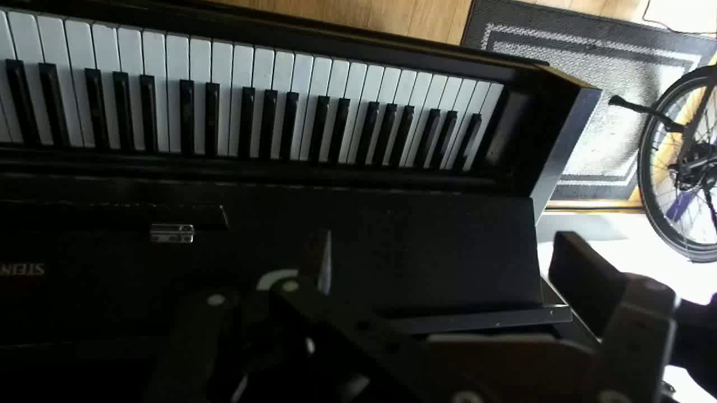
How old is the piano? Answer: The photo can't show how old the piano is.
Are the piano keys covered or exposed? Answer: They are exposed.
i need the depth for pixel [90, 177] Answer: About 47.8 cm.
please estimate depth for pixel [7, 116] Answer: Roughly 45.5 cm from the viewpoint.
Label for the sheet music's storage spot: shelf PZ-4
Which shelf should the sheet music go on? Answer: Shelf PZ-4
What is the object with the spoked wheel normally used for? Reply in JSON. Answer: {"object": "bicycle", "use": "riding from place to place"}
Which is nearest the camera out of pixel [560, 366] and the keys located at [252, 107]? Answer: Pixel [560, 366] is closer to the camera.
